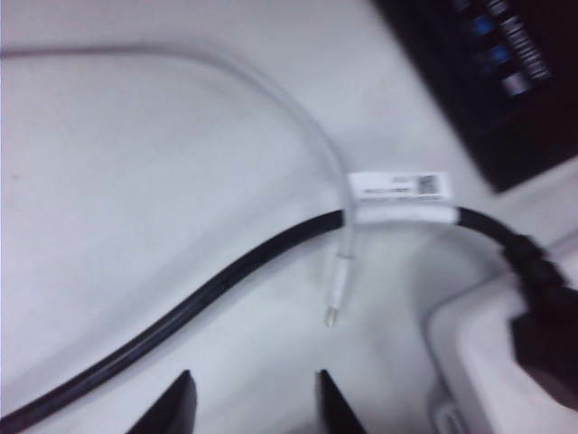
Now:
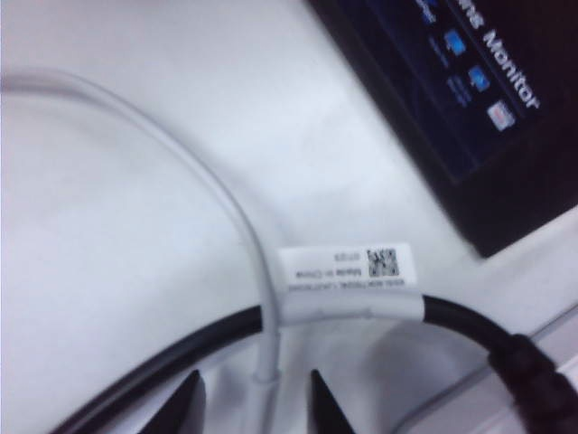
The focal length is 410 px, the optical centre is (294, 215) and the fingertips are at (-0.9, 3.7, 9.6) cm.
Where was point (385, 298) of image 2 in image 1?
[430, 206]
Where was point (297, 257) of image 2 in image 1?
[365, 179]
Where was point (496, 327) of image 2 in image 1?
[507, 230]
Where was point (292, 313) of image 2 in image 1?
[364, 216]
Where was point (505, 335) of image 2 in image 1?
[512, 235]
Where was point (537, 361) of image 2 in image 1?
[534, 251]
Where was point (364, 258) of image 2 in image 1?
[414, 180]
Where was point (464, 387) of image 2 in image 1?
[482, 284]
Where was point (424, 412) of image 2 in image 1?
[451, 300]
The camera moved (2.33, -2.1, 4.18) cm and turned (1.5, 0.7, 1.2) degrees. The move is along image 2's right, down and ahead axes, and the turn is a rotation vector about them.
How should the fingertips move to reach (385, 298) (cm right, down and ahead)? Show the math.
Match in image 1: (430, 206)
Lens distortion: small
Corrected for the turn = (430, 206) rotated by (-1.5, -0.7, -1.2) degrees = (424, 214)
Disparity in y = 214 - 298 = -84 px
Pixels from centre = 214 - 215 = -1 px
Depth = (focal length * move down - pixels from centre * move ahead) / disparity = (410 * (-2.1) - (-1) * 4.18) / (-84) = (-861 - (-4.18)) / (-84) = -856.82 / (-84) = 10.2 cm
Right of the camera = (x - centre x) * depth / focal length = (385 - 294) * 10.2 / 410 = 2.3 cm
Down from the camera = (y - centre y) * depth / focal length = (298 - 215) * 10.2 / 410 = 2.1 cm
From the fingertips = (right, down, depth) - fingertips = (2.3, 2.1, 10.2) - (-0.9, 3.7, 9.6) = (3.2, -1.6, 0.6) cm
Would the fingertips close on that exact spot? maybe
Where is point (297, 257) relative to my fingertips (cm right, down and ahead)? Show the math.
Match in image 1: (365, 179)
Lens distortion: small
Corrected for the turn = (365, 179) rotated by (-1.5, -0.7, -1.2) degrees = (359, 188)
Disparity in y = 188 - 257 = -69 px
Pixels from centre = 188 - 215 = -27 px
Depth = (focal length * move down - pixels from centre * move ahead) / disparity = (410 * (-2.1) - (-27) * 4.18) / (-69) = (-861 - (-112.86)) / (-69) = -748.14 / (-69) = 10.8 cm
Right of the camera = (x - centre x) * depth / focal length = (297 - 294) * 10.8 / 410 = 0.1 cm
Down from the camera = (y - centre y) * depth / focal length = (257 - 215) * 10.8 / 410 = 1.1 cm
From the fingertips = (right, down, depth) - fingertips = (0.1, 1.1, 10.8) - (-0.9, 3.7, 9.6) = (1.0, -2.6, 1.2) cm
Would the fingertips close on that exact spot? no
